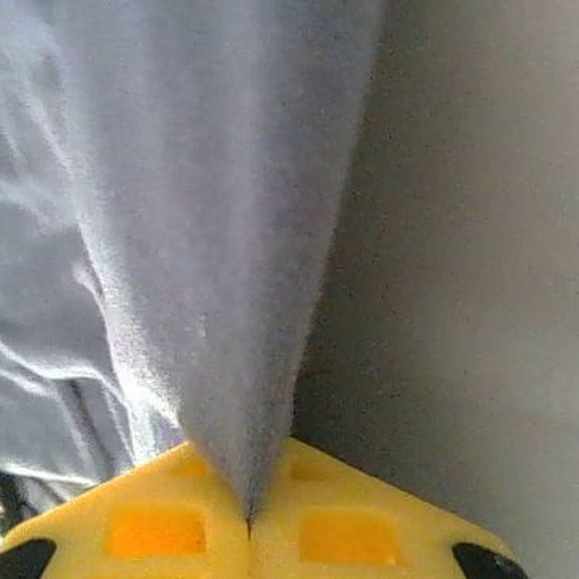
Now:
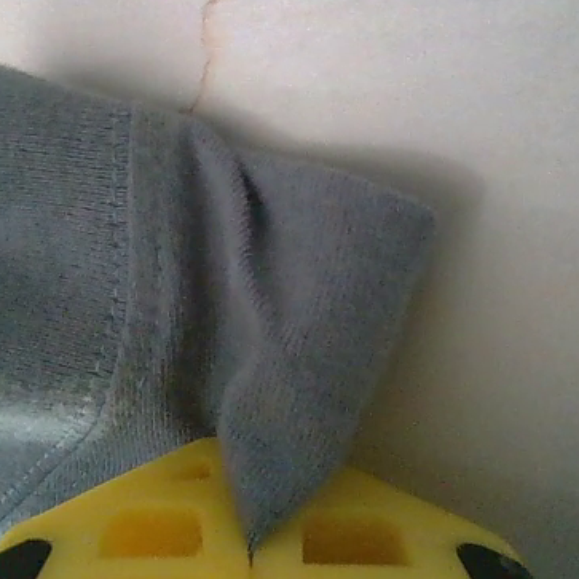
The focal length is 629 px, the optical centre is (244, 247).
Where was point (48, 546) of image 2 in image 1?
on the gripper
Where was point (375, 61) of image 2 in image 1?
out of view
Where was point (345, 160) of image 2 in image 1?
out of view
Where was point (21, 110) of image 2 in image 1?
out of view
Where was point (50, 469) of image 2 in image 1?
out of view
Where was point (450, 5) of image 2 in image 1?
out of view
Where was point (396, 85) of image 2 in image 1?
out of view
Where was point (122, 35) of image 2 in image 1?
out of view
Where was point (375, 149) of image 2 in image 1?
out of view
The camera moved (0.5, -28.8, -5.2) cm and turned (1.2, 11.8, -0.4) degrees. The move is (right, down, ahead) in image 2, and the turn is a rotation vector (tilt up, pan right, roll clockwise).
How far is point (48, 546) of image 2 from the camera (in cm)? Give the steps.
Same point in image 1: it moves with the camera, so can't triangulate
Estimated depth ≈ 6.3 cm
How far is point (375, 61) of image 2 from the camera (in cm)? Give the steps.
Same point in image 1: out of view, so can't triangulate
Estimated depth ≈ 7.2 cm
